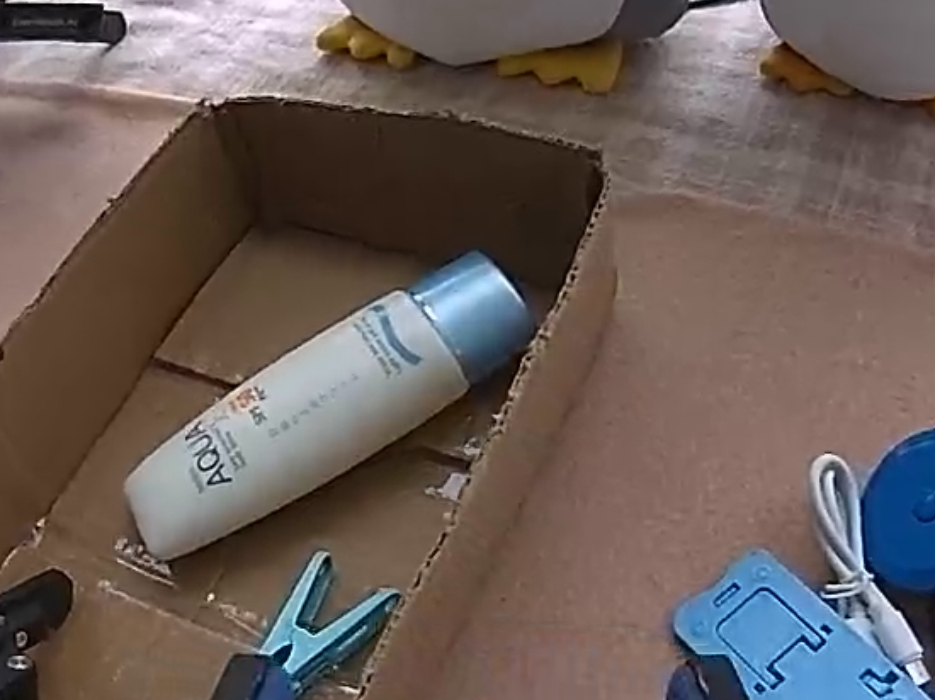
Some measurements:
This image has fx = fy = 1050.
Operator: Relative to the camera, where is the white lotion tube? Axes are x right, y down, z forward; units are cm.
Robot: (-3.2, -1.1, 32.3)
